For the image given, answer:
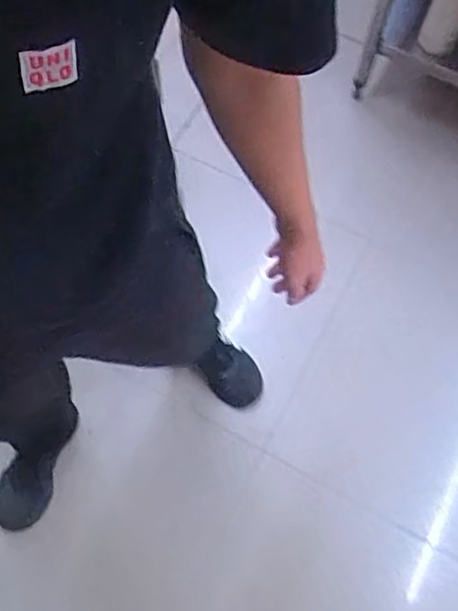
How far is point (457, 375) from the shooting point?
1471mm

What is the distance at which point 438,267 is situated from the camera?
5.283 ft

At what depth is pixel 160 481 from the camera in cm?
148.6

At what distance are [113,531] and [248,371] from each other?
47.6 centimetres

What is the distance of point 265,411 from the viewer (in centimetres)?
146.4

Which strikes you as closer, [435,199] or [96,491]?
[96,491]

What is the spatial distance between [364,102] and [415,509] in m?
1.058

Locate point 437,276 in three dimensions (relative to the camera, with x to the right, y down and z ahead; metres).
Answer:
(0.529, -0.074, 1.582)

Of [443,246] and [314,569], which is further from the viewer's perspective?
[443,246]

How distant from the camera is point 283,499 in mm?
1461

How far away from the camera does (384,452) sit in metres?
1.474

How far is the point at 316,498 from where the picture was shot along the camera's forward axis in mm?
1455

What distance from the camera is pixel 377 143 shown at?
1.725m

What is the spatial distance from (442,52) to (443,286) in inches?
22.67

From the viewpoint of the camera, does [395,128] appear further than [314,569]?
Yes

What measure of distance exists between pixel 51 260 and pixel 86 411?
0.915 m

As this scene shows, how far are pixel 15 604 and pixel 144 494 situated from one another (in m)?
0.342

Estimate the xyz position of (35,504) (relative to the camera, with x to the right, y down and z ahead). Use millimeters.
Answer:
(-400, 410, 1307)

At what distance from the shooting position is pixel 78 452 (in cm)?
147.0

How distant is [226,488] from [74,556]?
368 millimetres

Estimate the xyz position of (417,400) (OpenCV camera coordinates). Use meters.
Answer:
(0.441, 0.223, 1.477)
